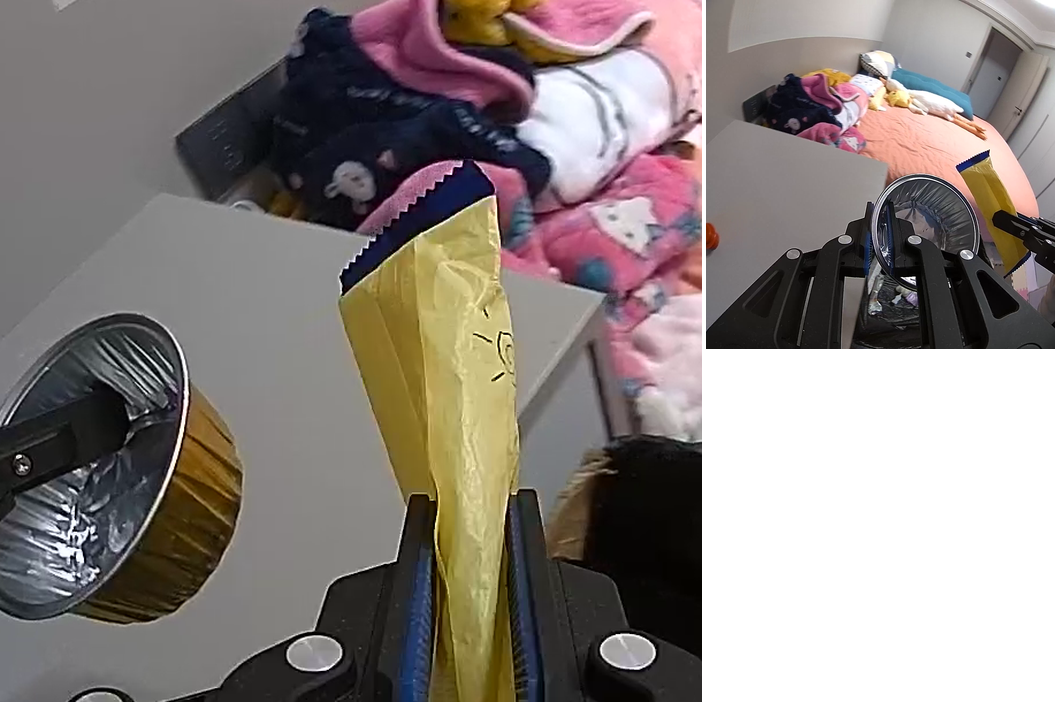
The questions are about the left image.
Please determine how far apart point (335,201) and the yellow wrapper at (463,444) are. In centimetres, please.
55.6 centimetres
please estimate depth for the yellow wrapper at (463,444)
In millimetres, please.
114 millimetres from the camera.
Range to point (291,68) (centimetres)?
Around 66.4 centimetres.
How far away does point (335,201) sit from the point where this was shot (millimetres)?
It's about 648 millimetres away.
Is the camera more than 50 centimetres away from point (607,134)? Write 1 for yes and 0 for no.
1
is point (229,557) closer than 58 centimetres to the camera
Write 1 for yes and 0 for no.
1
